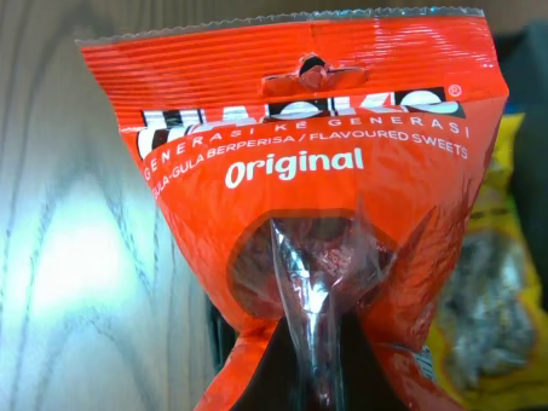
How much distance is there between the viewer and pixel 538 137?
193 mm

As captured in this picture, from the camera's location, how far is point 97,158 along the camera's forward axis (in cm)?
26.5

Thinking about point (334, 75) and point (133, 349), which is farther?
point (133, 349)

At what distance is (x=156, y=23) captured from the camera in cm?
28.5

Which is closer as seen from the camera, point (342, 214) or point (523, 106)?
point (342, 214)

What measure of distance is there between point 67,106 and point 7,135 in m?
0.041

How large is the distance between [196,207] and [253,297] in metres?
0.025

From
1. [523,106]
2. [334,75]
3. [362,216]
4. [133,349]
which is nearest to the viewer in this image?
[362,216]

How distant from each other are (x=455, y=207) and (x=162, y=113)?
80 mm

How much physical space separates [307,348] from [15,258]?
0.241 meters

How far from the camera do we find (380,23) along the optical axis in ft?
0.344

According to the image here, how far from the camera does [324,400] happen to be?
6.2 centimetres

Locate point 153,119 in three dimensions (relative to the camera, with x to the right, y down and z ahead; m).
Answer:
(-0.033, -0.024, 0.111)

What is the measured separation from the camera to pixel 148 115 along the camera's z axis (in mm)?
110

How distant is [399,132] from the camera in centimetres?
9.1

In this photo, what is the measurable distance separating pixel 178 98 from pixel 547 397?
0.691 feet

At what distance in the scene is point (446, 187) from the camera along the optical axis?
0.292ft

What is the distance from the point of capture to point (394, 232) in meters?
0.084

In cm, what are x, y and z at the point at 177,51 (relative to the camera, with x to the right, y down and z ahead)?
(-2.5, -4.0, 10.4)

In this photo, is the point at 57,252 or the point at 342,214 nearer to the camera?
the point at 342,214

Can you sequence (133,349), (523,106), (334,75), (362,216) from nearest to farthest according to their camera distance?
(362,216), (334,75), (523,106), (133,349)

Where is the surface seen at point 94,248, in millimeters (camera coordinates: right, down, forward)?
(-109, 26, 253)

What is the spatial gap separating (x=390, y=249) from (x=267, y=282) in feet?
0.093
